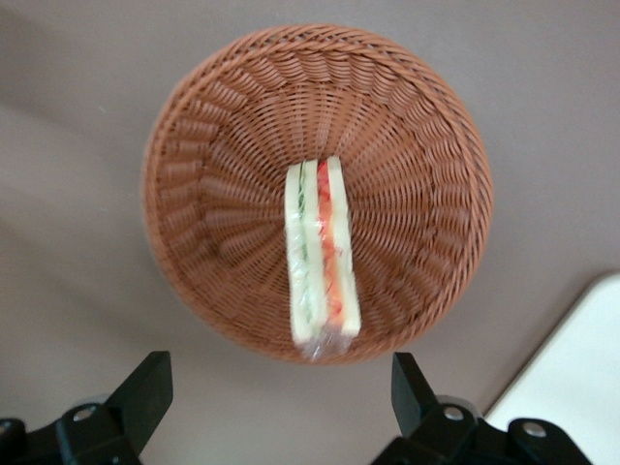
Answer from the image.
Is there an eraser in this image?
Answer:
No.
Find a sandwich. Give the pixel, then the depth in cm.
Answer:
(322, 260), 28.2 cm
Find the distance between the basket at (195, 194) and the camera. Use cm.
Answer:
About 35.3 cm.
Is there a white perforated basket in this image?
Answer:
No.
